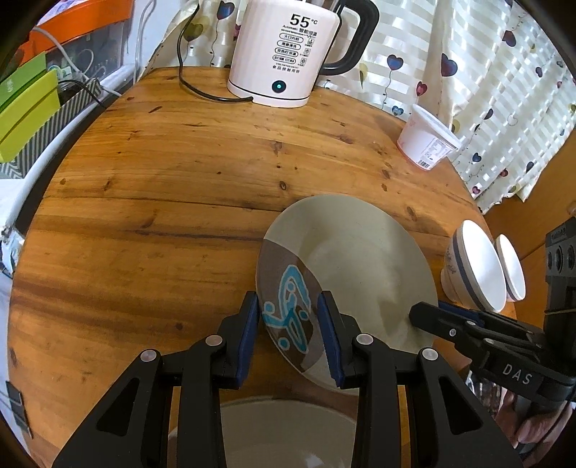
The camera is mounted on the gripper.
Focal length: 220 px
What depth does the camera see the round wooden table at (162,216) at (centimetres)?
It's roughly 15.8 centimetres from the lens.
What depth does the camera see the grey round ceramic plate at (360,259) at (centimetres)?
It's roughly 16.5 centimetres from the lens.
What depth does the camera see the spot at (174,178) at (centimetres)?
It's roughly 17.9 centimetres from the lens.
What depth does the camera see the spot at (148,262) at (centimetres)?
It's roughly 13.8 centimetres from the lens.
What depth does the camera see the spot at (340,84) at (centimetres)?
It's roughly 40.7 centimetres from the lens.
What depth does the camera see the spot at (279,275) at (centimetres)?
It's roughly 12.8 centimetres from the lens.
